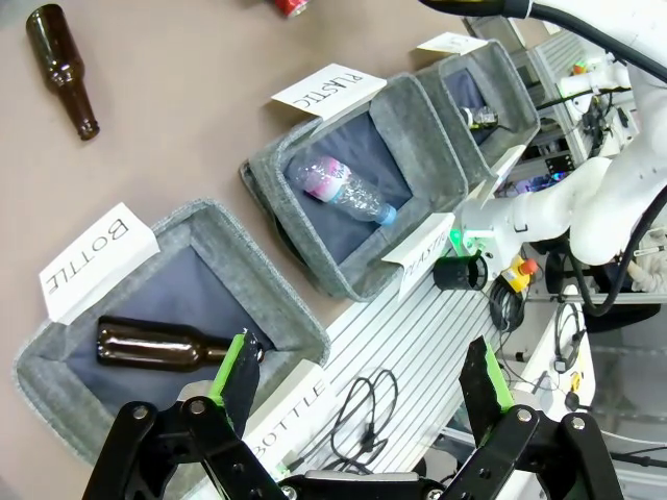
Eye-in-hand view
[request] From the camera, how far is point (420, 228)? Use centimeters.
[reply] 56.8 cm.
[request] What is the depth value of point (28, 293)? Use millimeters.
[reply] 321 mm.
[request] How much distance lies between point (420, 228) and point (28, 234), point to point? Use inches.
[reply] 21.2 in.
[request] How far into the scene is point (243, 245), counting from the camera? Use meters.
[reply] 0.395 m.
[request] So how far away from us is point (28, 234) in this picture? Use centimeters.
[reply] 32.5 cm.
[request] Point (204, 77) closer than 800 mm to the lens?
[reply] Yes.
